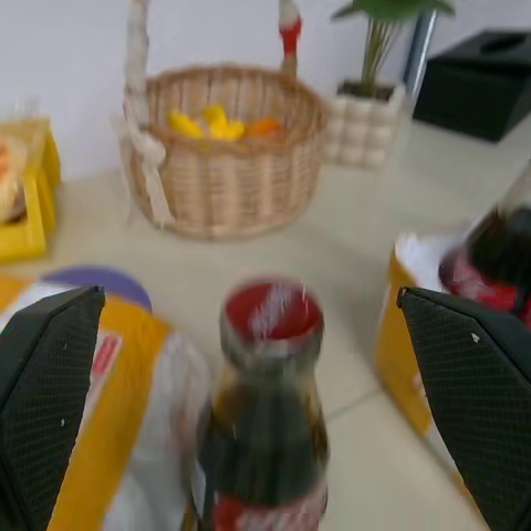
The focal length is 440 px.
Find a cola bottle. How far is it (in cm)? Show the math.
Position in the image: (262, 454)
Edges: (210, 405), (320, 405)
Size in the image = 320 − 210 = 110 px
True size ≈ 3.7 cm
Depth = focal length × true size / size in the image = 440 × 3.7 / 110 = 14.8 cm
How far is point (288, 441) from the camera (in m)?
0.140
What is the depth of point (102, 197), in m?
0.495
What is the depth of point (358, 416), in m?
0.280
